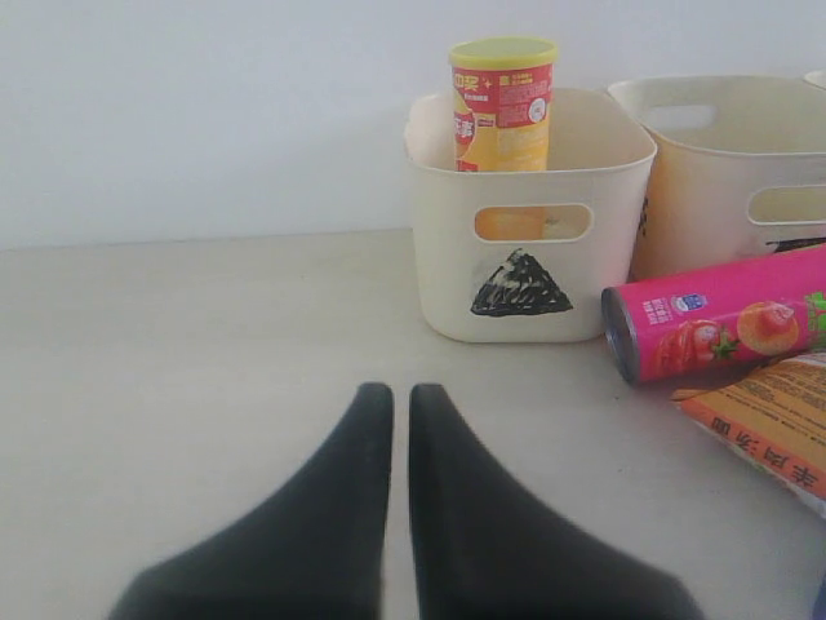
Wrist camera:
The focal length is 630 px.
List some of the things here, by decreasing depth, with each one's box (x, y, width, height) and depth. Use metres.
white plastic bin: [804, 70, 22, 19]; 0.606 m
white plastic bin: [405, 89, 251, 253]; 0.459 m
white plastic bin: [609, 76, 217, 202]; 0.422 m
pink cylindrical can: [601, 245, 225, 139]; 0.381 m
orange snack bag: [674, 351, 152, 149]; 0.337 m

